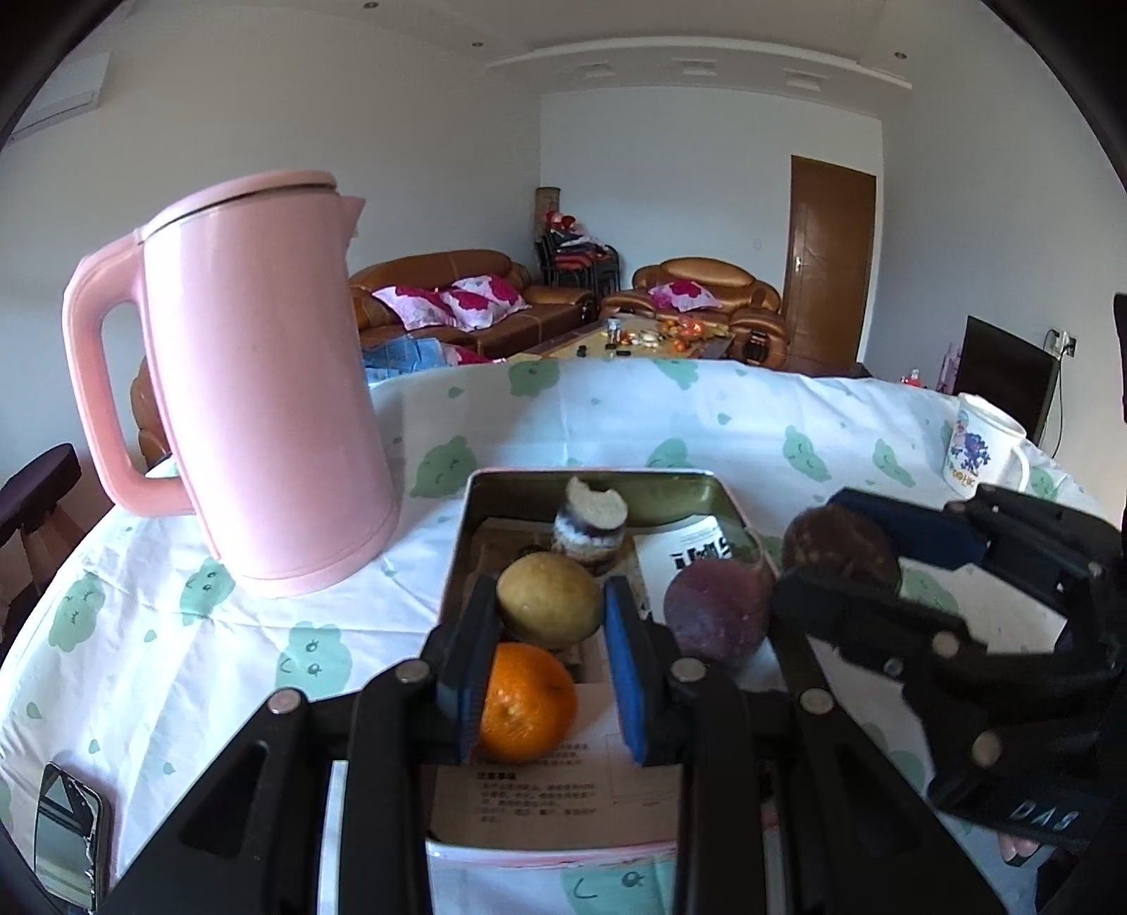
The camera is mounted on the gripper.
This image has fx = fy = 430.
Comparing how far the pink kettle and the small brownish-yellow round fruit at (549, 598) are from the camera, the nearer is the small brownish-yellow round fruit.
To fit around the small brownish-yellow round fruit at (549, 598), the fingers should spread 2.7 cm.
The small brownish-yellow round fruit at (549, 598) lies at a distance from the pink kettle at (237, 281) of about 19.1 cm.
